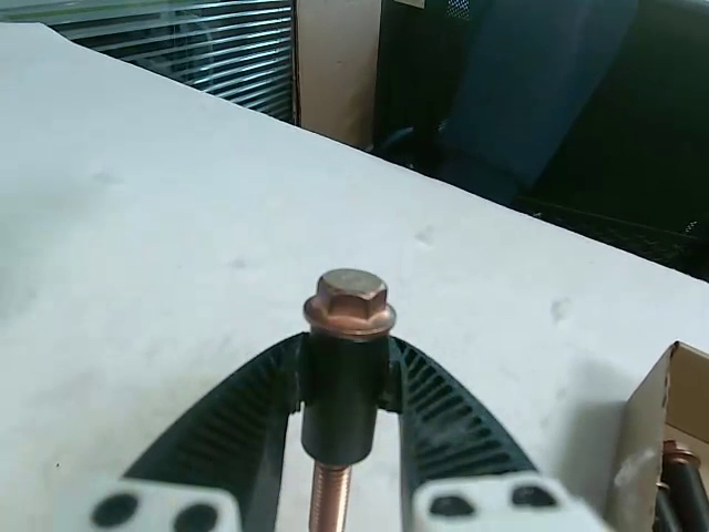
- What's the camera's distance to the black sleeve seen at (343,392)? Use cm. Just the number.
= 12.8
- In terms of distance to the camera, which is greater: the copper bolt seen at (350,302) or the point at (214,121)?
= point at (214,121)
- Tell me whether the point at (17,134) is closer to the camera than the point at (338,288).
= No.
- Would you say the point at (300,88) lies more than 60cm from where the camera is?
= Yes.
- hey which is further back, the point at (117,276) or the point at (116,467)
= point at (117,276)
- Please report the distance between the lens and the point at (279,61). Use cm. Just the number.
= 107.2
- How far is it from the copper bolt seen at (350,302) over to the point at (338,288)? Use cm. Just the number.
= 0.5
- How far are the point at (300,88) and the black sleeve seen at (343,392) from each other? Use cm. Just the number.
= 109.9
